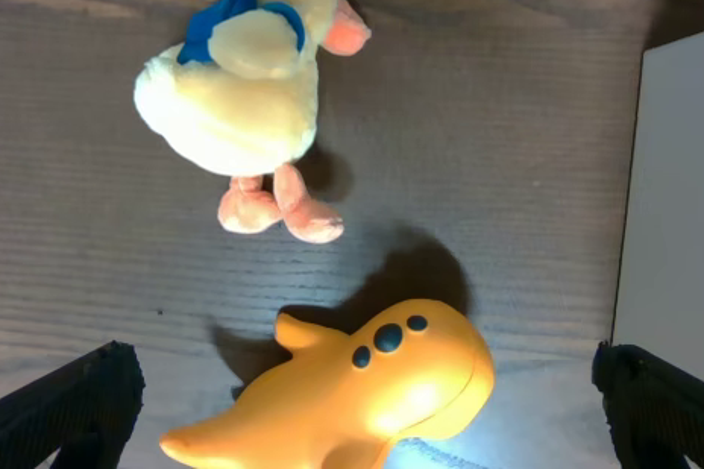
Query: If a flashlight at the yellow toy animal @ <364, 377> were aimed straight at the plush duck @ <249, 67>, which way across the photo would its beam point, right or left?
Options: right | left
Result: left
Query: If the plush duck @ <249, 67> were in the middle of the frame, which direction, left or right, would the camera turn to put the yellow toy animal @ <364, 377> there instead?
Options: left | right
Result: right
